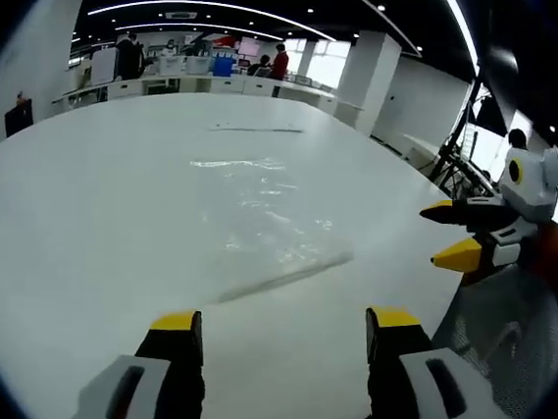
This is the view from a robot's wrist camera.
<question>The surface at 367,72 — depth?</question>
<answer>301.4 centimetres</answer>
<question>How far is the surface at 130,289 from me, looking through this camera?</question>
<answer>14.8 centimetres</answer>
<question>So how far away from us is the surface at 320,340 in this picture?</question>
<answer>15.7 centimetres</answer>
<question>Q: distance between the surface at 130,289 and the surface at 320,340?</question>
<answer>18.1 centimetres</answer>
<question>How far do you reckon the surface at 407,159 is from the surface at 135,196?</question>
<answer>231.6 centimetres</answer>
